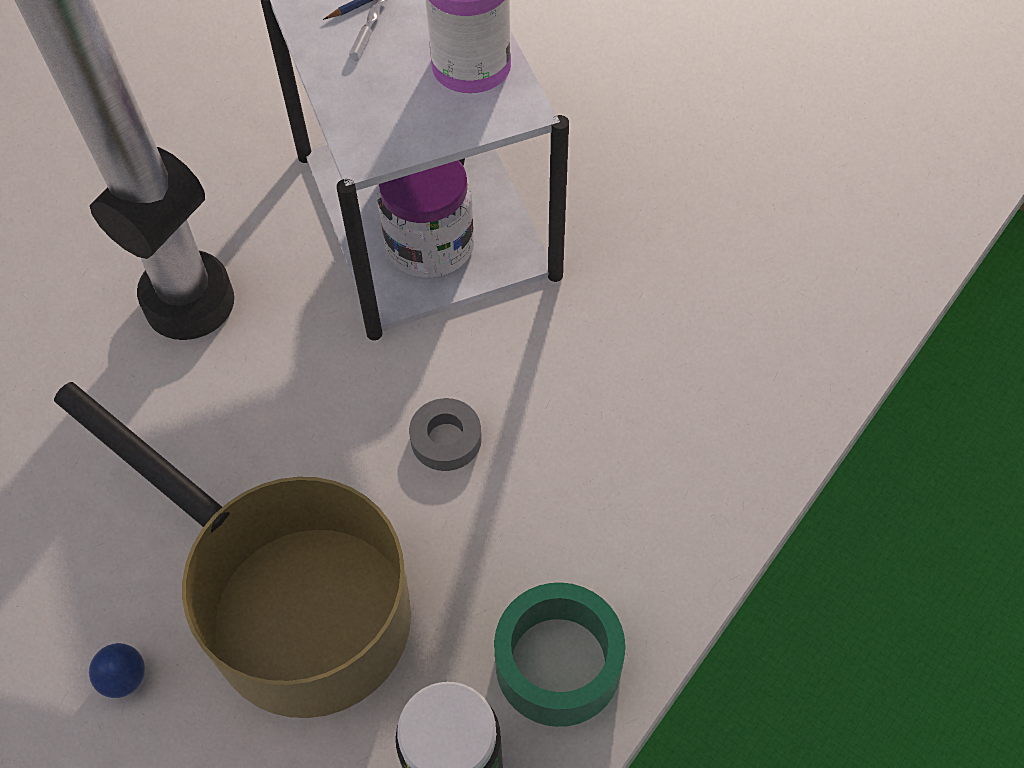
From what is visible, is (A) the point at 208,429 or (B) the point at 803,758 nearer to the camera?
(A) the point at 208,429

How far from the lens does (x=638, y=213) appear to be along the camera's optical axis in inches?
49.15

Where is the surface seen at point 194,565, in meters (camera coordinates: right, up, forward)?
(-0.248, -0.142, 0.969)

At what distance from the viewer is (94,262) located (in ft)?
4.020

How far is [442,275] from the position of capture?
1.201 metres

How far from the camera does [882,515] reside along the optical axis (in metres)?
1.816

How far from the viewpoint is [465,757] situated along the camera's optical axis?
32.66 inches

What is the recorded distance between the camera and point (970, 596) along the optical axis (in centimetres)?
175.0

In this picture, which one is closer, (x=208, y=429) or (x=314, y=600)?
(x=314, y=600)

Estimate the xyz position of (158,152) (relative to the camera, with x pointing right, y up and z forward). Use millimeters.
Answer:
(-291, 190, 1022)

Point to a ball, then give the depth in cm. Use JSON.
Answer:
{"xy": [116, 670], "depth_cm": 97.1}

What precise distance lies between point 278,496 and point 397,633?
15.0 centimetres

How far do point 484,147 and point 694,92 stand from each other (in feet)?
1.317

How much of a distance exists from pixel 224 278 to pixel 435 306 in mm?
200

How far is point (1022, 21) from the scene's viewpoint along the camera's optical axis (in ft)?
4.530

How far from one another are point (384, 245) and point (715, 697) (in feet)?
2.718

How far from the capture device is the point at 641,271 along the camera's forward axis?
121.2 cm
